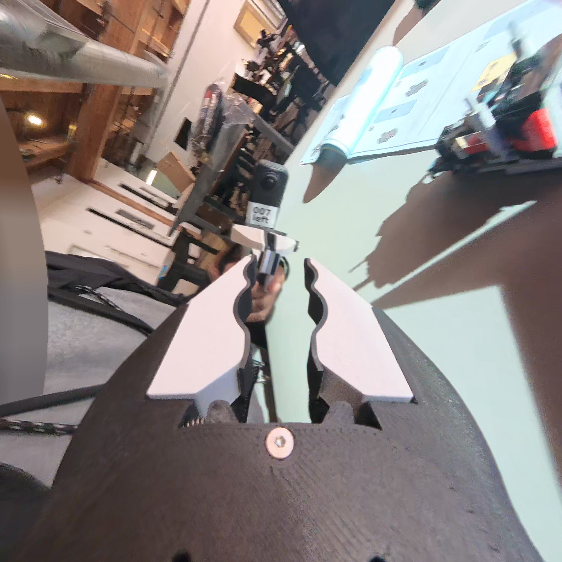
For the log: distance between point (253, 28) and point (511, 460) (m)? Digits only.
Answer: 7.21
Given 8 m, is point (253, 28) nearer the camera than that? Yes or no?
Answer: yes
Which is further off, point (10, 36) or point (323, 133)?
Answer: point (10, 36)
Please tell me the depth of point (70, 162) as seen from the camera. I need it in m. Digits only.
Answer: 4.69
At what distance from the camera does point (322, 89) appear (m)? Digits only.
Answer: 3.47
What's the z-distance of point (119, 339) from the camera (m)? Digits only.
Answer: 0.25
What distance separates point (511, 460) from the camera (m)? Digits only.
Answer: 0.11
how far is point (10, 36) from point (119, 339) in real life
I need it in m. Digits only.
Answer: 3.20
